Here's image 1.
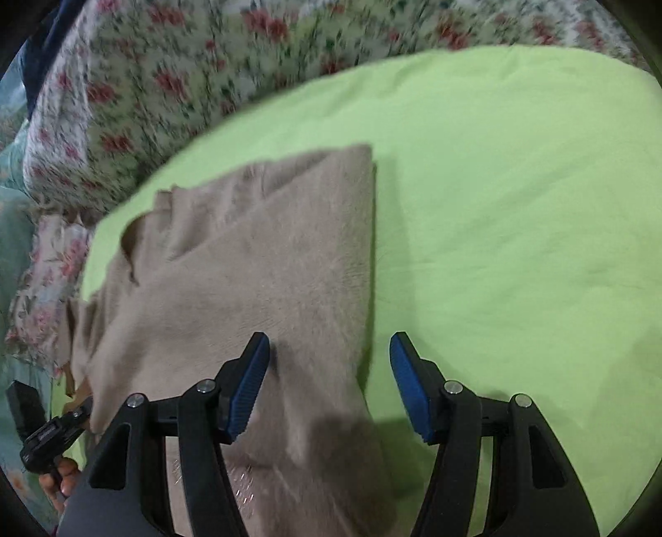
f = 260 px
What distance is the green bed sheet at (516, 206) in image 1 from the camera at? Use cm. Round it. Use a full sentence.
Along the camera's viewing axis, the green bed sheet at (516, 206) in image 1 is 10 cm out.
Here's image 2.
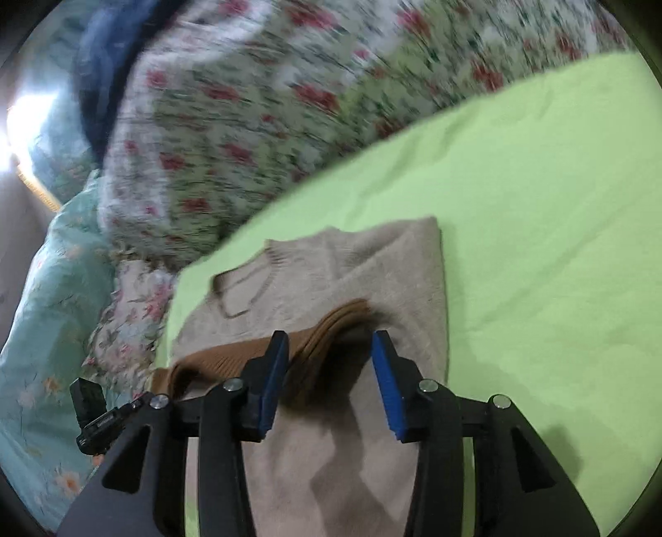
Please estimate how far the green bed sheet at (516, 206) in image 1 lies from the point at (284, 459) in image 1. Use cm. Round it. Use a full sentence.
The estimated distance from the point at (284, 459) in image 1 to the green bed sheet at (516, 206) in image 1 is 18 cm.
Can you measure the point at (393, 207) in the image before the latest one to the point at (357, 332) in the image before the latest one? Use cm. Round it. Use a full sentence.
The distance separating the point at (393, 207) in the image before the latest one and the point at (357, 332) in the image before the latest one is roughly 7 cm.
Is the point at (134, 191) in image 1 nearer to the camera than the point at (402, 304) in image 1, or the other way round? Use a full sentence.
Between the point at (402, 304) in image 1 and the point at (134, 191) in image 1, the one more in the foreground is the point at (402, 304) in image 1.
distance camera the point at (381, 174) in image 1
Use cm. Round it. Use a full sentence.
Relative to the camera, the point at (381, 174) in image 1 sits at a depth of 15 cm.
